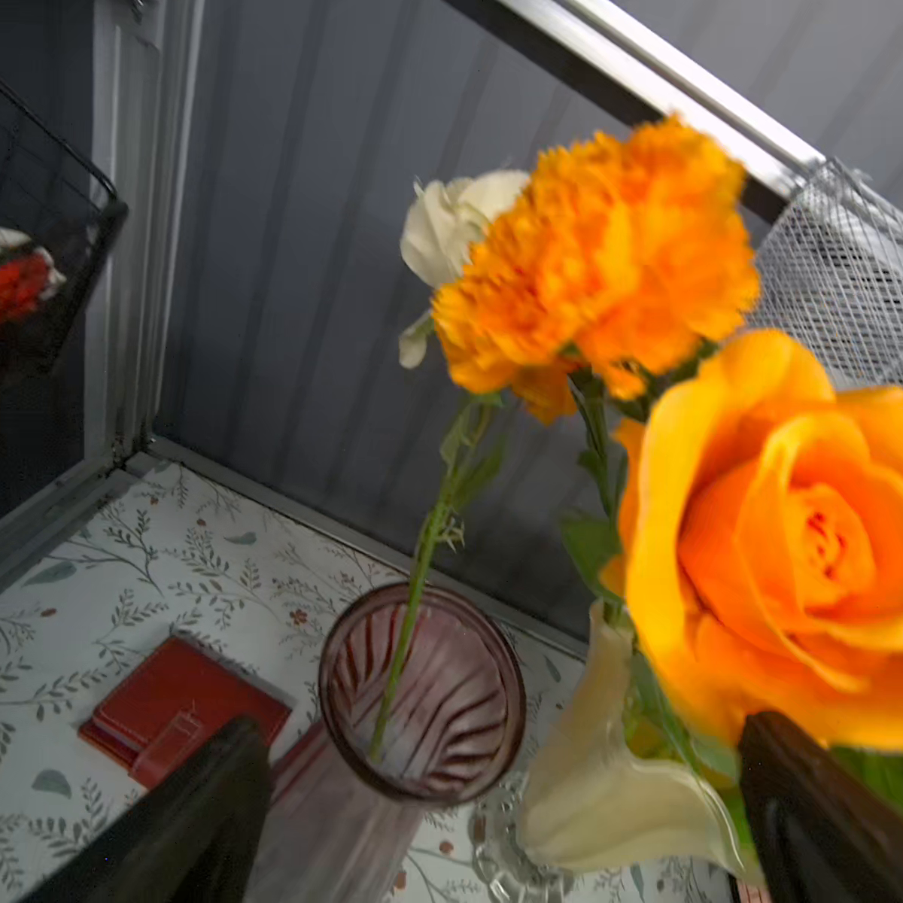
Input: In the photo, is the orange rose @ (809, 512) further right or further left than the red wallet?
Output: right
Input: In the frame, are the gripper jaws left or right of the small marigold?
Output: left
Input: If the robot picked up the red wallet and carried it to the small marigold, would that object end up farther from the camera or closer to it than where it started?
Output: closer
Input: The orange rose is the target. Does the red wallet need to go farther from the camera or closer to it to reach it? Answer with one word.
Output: closer
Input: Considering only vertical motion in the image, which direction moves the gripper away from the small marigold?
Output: down
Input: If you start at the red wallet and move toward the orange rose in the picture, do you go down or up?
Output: up
